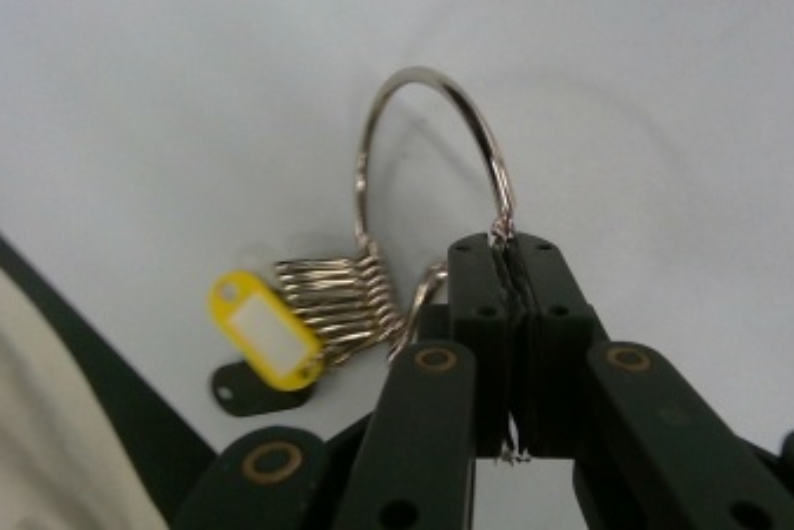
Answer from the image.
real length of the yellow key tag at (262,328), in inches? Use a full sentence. The length of the yellow key tag at (262,328) is about 2.0 in.
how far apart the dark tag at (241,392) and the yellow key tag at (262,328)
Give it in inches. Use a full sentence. The real-world distance between the dark tag at (241,392) and the yellow key tag at (262,328) is approximately 1.3 in.
